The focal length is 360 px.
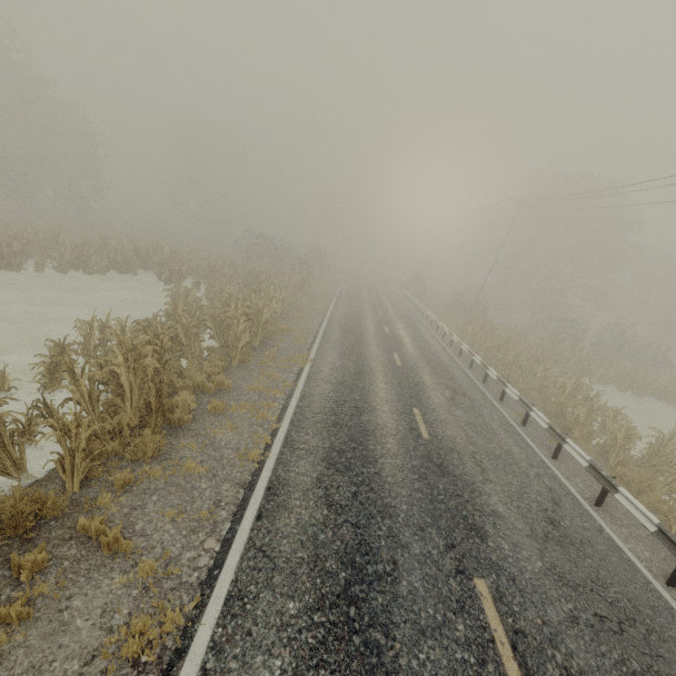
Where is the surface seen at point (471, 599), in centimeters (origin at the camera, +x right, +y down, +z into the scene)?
(189, 370, 499)

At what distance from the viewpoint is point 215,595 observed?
4.35m

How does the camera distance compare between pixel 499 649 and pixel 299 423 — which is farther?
pixel 299 423

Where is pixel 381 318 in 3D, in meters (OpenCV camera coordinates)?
(3.00, -1.31, 24.46)

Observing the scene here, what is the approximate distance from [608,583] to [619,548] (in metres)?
1.43

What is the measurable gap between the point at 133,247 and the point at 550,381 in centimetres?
2670

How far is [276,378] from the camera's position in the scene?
11329 millimetres

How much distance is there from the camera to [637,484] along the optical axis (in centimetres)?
968

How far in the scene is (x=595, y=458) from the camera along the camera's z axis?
36.6 feet

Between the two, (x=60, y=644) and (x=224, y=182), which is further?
(x=224, y=182)

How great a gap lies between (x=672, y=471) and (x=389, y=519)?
32.3 ft

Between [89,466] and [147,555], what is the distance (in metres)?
1.79

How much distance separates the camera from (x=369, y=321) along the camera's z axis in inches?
883

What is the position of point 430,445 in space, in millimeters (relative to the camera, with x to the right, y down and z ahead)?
(2344, 2725, 8988)

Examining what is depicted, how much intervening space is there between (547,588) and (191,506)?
577cm

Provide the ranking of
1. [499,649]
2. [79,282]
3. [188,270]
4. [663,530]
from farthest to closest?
[188,270] → [79,282] → [663,530] → [499,649]

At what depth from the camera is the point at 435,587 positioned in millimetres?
5048

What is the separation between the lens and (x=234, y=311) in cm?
1335

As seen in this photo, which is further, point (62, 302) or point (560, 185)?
point (560, 185)

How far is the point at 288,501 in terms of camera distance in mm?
6101

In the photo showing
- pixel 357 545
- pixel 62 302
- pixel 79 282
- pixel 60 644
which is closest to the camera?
pixel 60 644

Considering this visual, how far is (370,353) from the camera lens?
15.8 m
